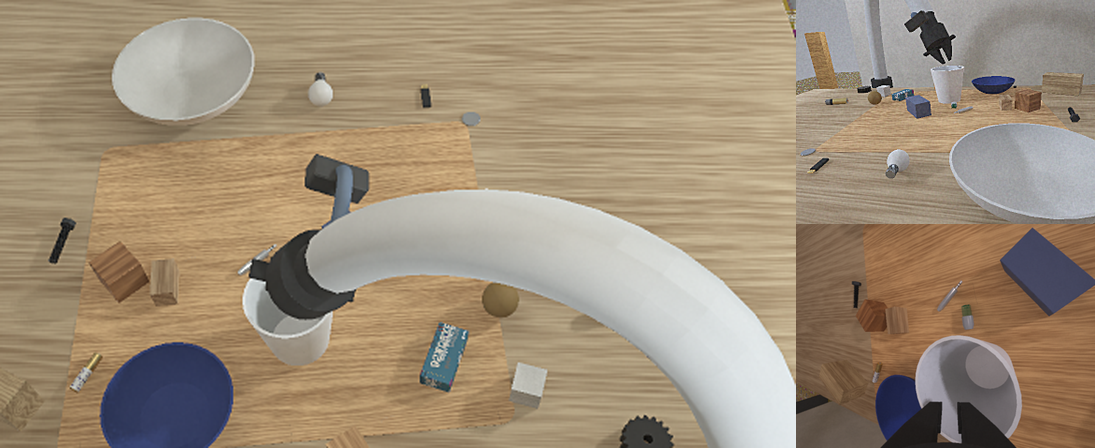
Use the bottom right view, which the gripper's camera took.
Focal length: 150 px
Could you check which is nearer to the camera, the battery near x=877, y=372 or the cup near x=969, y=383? The cup.
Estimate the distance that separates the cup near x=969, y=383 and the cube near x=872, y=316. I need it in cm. Around 18.9cm.
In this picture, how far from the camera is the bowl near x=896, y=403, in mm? Around 278mm.
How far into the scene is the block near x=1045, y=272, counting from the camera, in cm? Around 13.5cm.
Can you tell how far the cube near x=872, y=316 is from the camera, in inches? Around 9.9in.
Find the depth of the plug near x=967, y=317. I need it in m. Around 0.198m.
